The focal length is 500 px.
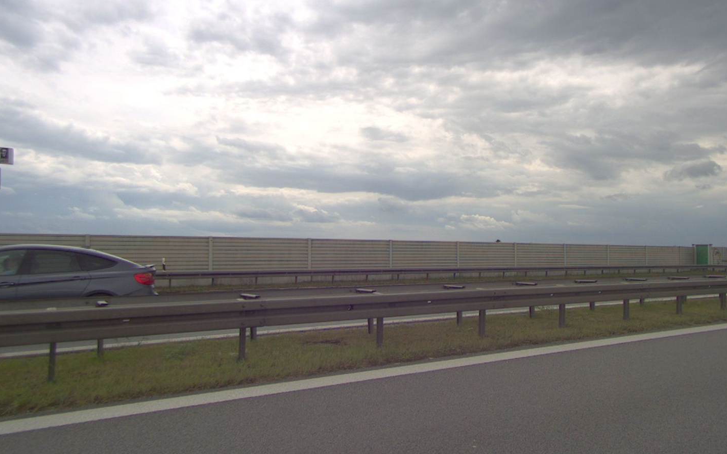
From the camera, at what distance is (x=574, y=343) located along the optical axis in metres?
7.52

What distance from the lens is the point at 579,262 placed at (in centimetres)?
3488

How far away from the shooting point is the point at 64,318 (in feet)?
15.4

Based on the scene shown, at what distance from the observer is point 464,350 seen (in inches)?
267

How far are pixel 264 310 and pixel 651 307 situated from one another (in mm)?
9663

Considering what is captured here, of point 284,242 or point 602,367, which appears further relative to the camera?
point 284,242

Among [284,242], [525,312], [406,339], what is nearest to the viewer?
[406,339]

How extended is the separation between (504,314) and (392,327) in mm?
2939

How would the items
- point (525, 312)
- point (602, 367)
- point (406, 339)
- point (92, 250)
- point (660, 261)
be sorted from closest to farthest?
point (602, 367) → point (406, 339) → point (525, 312) → point (92, 250) → point (660, 261)

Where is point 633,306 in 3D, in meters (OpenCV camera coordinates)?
(6.33, 1.79, 12.04)

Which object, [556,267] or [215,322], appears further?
[556,267]

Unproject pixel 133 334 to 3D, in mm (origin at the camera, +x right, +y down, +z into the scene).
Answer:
(-2343, 1051, 5016)

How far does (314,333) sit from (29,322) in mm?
4166

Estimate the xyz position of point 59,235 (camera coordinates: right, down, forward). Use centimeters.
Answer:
(-1199, 32, 1938)

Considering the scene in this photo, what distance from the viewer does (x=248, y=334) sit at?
23.3ft

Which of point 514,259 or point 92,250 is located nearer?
point 92,250

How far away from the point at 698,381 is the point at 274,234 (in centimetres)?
2059

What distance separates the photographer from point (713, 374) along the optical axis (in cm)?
593

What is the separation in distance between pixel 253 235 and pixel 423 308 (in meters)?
17.7

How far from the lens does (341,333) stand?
25.9 ft

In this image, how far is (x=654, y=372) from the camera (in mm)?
5887

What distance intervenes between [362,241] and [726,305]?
17349 mm

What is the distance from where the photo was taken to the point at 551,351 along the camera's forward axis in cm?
695
